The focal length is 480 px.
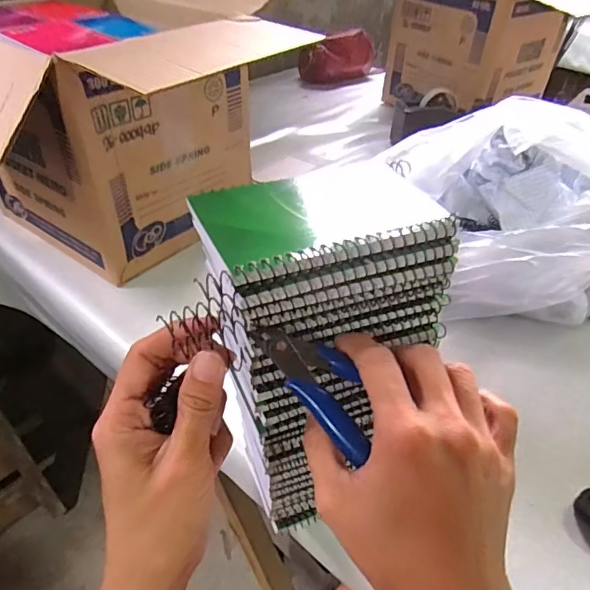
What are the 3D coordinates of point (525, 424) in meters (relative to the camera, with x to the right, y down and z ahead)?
(0.239, 0.135, 0.498)

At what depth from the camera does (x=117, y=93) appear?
538 millimetres

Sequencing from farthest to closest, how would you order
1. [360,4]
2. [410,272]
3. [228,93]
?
[360,4]
[228,93]
[410,272]

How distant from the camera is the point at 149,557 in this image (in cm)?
20.7

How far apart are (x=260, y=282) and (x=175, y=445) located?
8.4 centimetres

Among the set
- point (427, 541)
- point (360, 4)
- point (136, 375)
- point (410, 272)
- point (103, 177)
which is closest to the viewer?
point (427, 541)

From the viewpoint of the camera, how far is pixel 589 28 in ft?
6.93

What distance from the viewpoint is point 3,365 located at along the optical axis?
1.14 meters

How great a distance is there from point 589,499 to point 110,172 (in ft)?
1.95

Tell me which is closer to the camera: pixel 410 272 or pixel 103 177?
pixel 410 272

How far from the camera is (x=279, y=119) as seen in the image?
1.12 m

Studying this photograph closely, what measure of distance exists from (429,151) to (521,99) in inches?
4.51

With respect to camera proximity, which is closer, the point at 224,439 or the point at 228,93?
the point at 224,439

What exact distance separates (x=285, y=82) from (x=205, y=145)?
2.484 ft

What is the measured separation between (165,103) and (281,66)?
0.97 m

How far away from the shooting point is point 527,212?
1.984ft

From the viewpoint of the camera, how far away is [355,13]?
168.8 centimetres

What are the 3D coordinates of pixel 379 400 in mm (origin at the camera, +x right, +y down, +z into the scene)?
(37, 46, 211)

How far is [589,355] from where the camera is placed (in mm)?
570

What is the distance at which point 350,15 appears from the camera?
66.35 inches

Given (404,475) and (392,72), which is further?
(392,72)

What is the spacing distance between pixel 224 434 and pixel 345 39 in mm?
1319

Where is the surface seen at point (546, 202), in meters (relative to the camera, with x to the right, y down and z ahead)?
(0.315, -0.116, 0.600)
